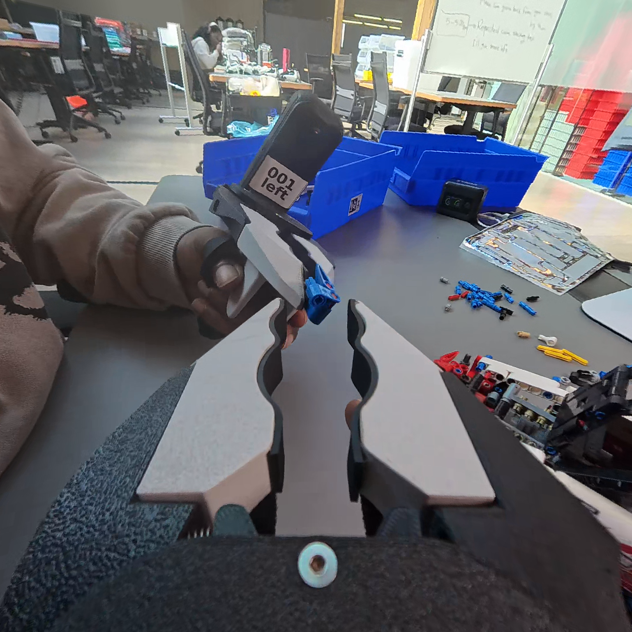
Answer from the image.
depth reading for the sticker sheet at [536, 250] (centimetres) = 50.7
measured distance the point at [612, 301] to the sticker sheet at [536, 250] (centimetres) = 12.7
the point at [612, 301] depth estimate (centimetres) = 41.9
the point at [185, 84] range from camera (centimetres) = 404.1
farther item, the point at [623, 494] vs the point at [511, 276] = point at [511, 276]
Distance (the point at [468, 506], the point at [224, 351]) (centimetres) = 7.3
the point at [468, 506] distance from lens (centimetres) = 5.9
